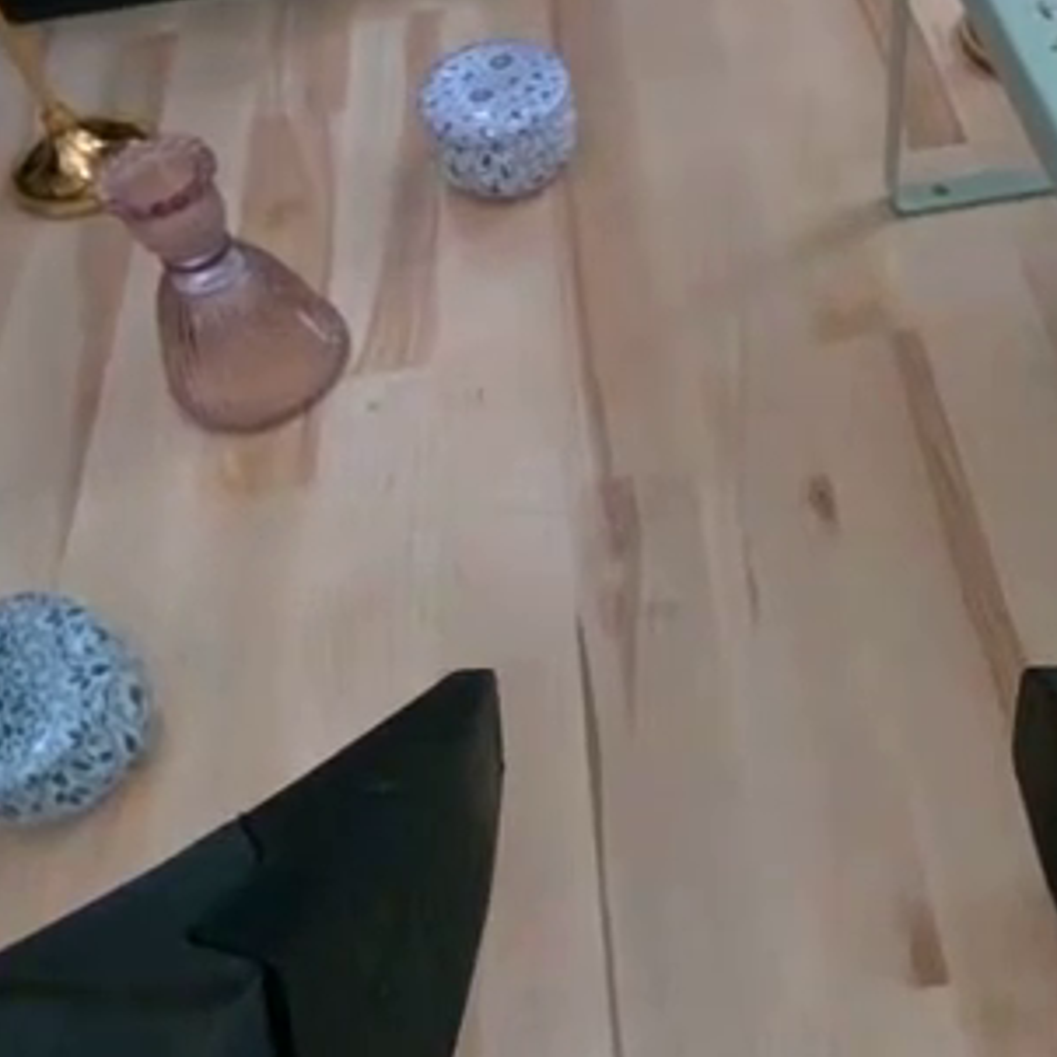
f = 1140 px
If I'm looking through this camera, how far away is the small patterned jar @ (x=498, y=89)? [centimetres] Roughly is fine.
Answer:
45
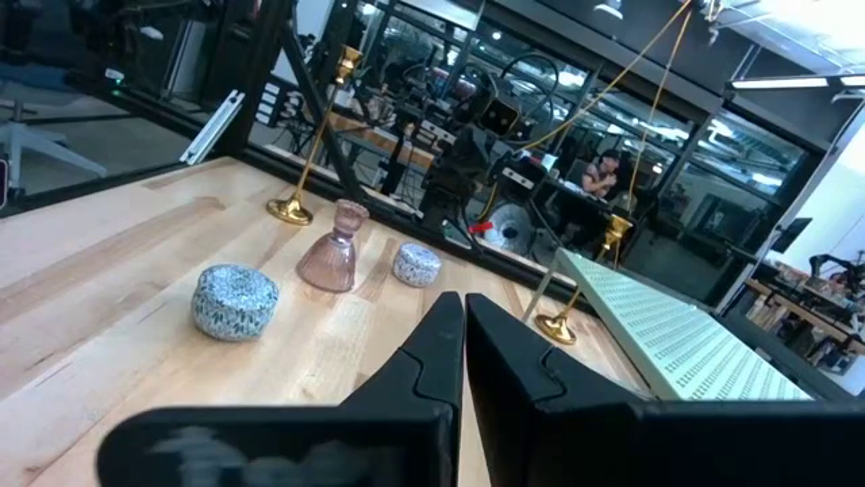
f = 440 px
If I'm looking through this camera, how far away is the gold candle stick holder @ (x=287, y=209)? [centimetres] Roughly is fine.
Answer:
62
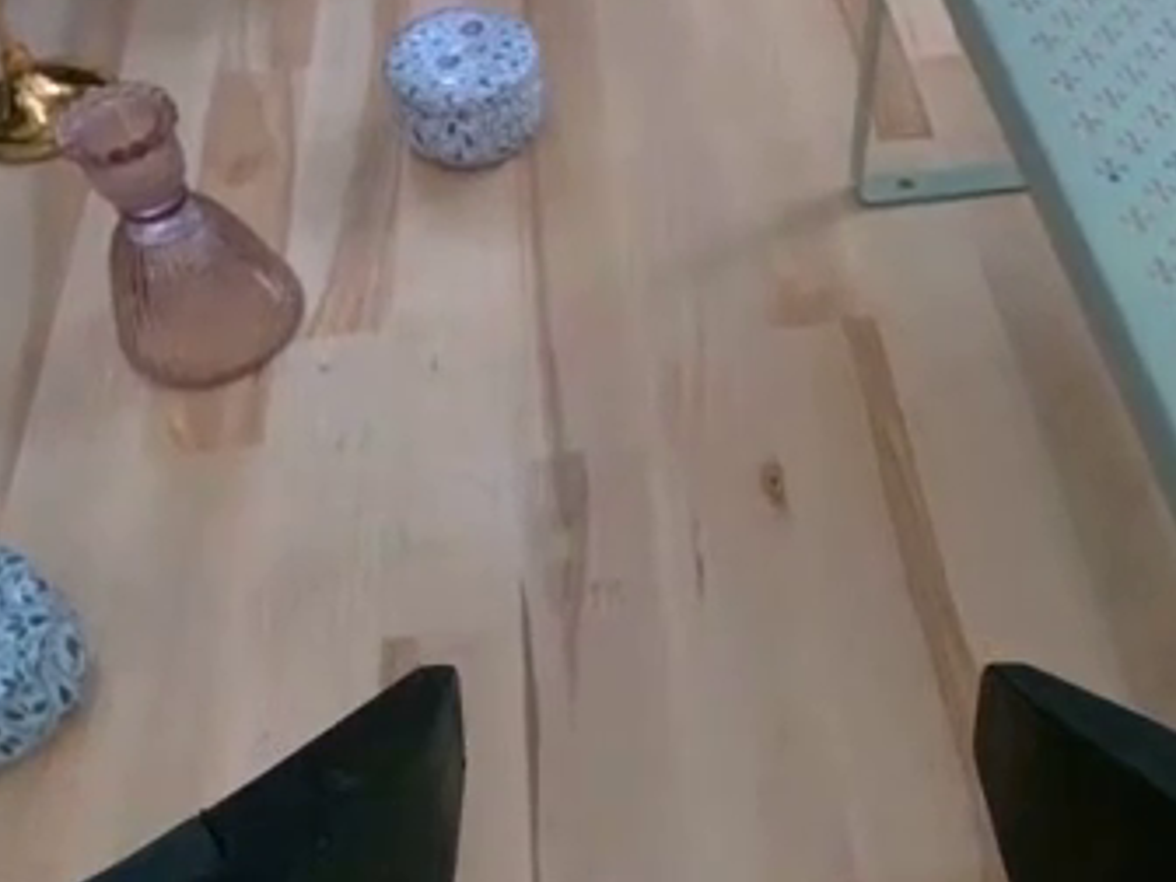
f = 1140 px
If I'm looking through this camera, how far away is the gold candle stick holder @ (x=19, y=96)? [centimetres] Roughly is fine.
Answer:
49
